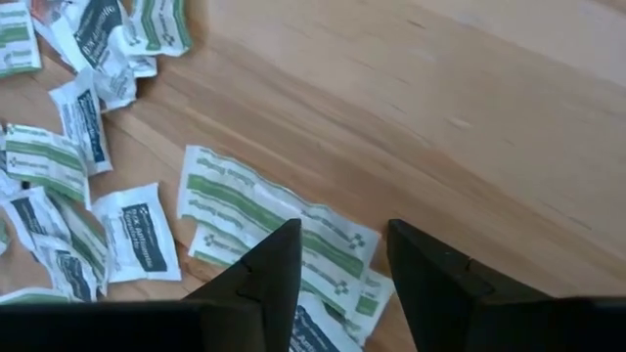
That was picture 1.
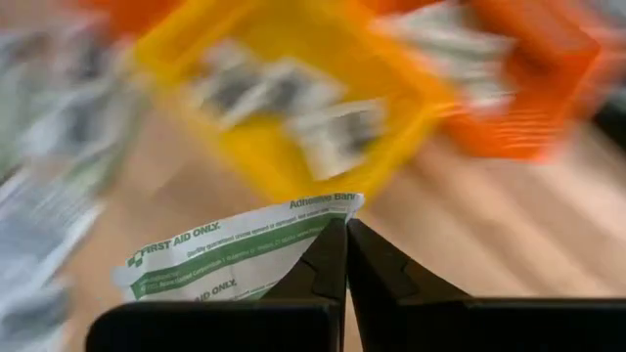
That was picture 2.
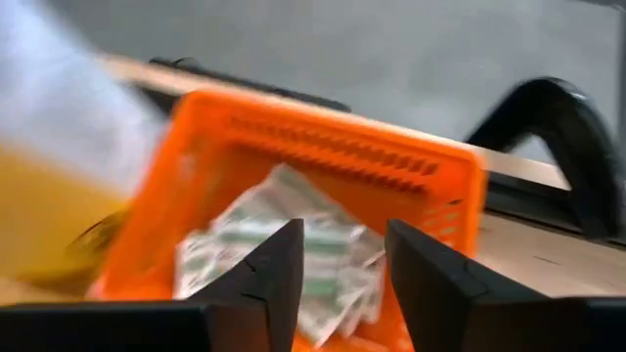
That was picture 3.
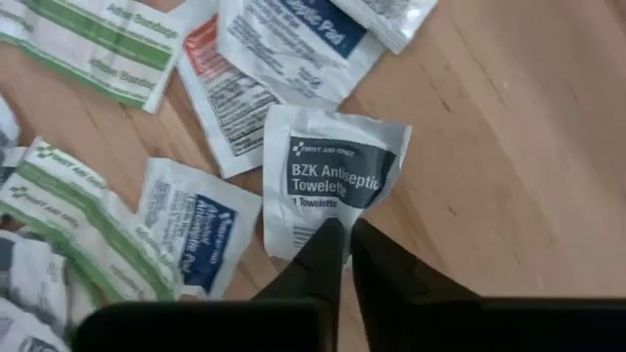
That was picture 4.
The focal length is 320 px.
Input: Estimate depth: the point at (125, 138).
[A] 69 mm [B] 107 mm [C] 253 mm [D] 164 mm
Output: [B] 107 mm
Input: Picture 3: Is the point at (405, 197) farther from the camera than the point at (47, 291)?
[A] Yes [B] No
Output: [A] Yes
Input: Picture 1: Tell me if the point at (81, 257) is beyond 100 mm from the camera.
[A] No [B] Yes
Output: [B] Yes
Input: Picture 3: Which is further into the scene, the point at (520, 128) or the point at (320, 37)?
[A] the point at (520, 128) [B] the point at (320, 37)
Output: [B] the point at (320, 37)
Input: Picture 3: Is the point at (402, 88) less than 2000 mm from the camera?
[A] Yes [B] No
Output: [A] Yes
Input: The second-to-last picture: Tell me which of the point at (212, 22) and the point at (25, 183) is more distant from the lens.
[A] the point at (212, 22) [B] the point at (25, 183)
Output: [A] the point at (212, 22)
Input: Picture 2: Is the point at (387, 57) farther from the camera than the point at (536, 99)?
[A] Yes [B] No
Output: [B] No
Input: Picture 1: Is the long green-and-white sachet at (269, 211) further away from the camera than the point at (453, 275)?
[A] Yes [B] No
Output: [A] Yes
